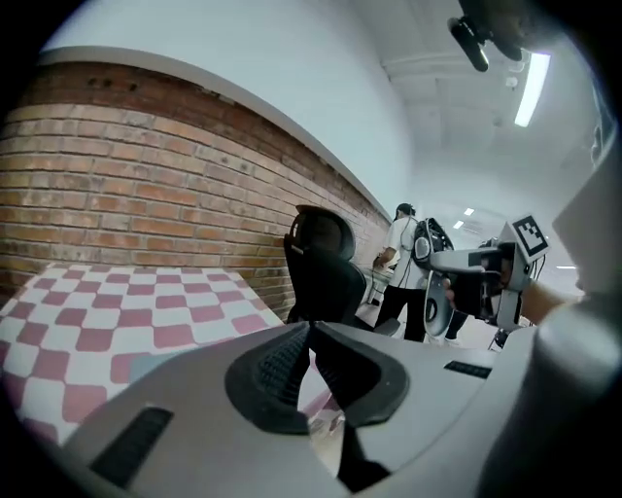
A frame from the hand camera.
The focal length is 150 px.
The camera sees the point at (268, 136) at a depth of 55.5 centimeters.
The distance between the lens and the point at (185, 277) is 42.3 centimeters.
The 3D distance between the point at (240, 195) and the point at (319, 205) comes to 50.2 centimeters.
Depth-wise, of the point at (240, 195) and the point at (179, 195), the nearer is the point at (179, 195).
